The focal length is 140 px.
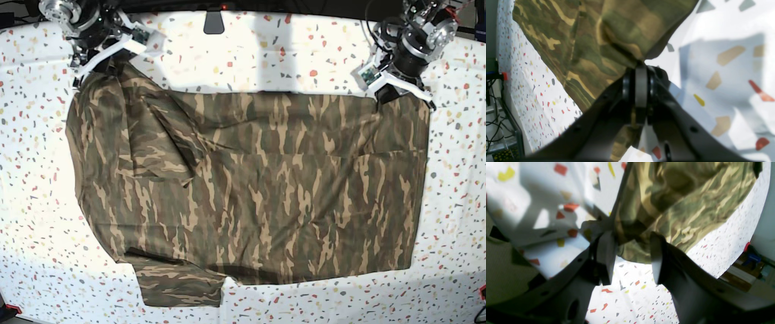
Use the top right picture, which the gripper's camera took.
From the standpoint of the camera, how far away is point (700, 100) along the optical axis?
0.333 feet

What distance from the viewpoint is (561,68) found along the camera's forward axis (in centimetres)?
22.8

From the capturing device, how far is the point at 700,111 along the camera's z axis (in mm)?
102

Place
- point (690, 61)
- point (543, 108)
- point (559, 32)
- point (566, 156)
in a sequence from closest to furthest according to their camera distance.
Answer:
1. point (566, 156)
2. point (690, 61)
3. point (559, 32)
4. point (543, 108)

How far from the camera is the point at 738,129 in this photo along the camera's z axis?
0.087 m

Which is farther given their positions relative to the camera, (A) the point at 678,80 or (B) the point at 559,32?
(B) the point at 559,32

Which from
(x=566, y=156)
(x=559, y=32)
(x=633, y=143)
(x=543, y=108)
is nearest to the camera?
(x=566, y=156)

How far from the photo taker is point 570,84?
0.696 ft

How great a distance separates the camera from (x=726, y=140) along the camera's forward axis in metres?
0.092

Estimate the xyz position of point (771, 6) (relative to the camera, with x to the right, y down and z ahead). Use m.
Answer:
(0.077, -0.041, 0.071)

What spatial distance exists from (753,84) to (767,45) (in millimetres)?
23

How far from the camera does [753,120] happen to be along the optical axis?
0.081 m

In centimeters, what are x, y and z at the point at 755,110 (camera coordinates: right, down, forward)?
(7.7, 1.8, 8.0)

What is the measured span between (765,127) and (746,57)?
4.4cm

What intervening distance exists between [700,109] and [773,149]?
1.83 inches

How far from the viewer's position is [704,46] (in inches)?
3.75

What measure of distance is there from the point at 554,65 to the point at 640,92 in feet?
0.687

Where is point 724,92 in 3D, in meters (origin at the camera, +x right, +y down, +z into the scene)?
(0.064, 0.007, 0.090)

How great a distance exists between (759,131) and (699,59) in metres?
0.059

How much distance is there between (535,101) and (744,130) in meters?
0.395

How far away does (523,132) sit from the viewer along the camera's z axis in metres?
0.487

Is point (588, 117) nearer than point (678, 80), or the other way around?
point (588, 117)

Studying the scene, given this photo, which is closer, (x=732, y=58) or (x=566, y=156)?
(x=566, y=156)
